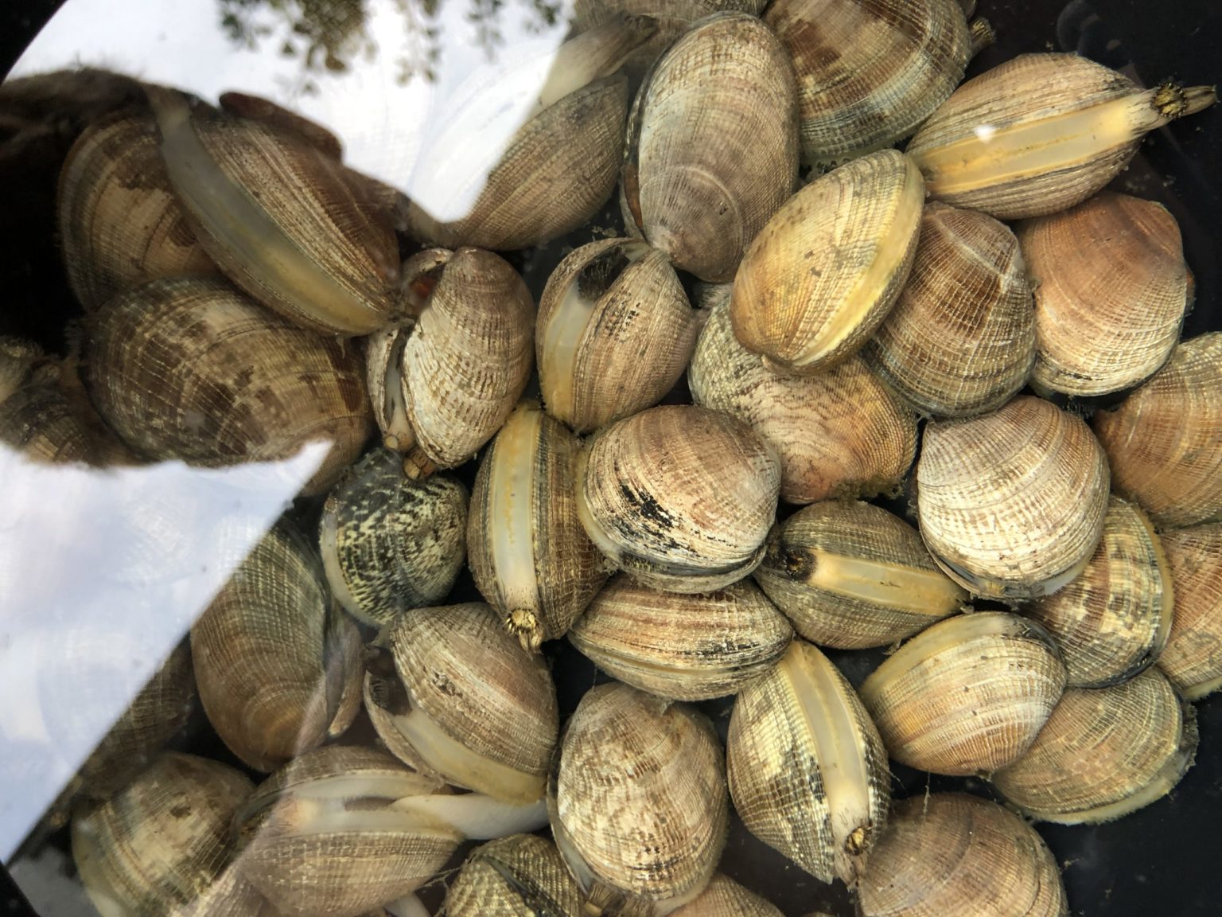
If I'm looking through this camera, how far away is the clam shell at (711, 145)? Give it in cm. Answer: 15.6 cm
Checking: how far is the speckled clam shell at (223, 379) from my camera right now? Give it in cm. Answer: 15.6 cm
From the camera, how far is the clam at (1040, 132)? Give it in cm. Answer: 15.3 cm
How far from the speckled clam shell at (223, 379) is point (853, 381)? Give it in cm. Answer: 10.6 cm
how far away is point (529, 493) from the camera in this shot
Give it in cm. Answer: 16.0 cm
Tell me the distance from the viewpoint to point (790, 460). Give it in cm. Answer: 16.2 cm
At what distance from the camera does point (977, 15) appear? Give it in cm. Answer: 17.1 cm
